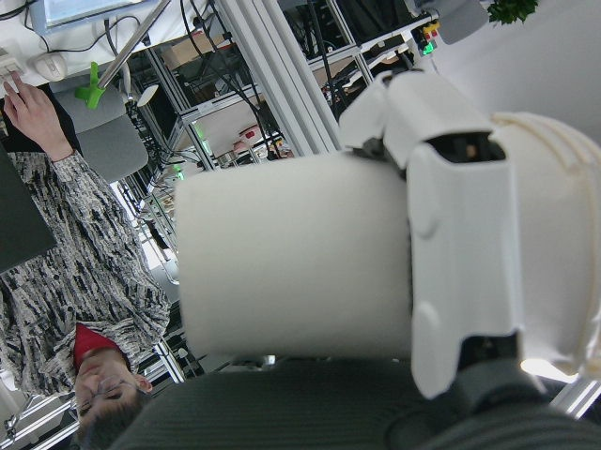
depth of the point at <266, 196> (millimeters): 113
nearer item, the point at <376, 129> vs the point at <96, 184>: point at <376, 129>
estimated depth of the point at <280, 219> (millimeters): 109
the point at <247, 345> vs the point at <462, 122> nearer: point at <462, 122>
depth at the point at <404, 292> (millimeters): 106
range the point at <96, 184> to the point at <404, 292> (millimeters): 1118
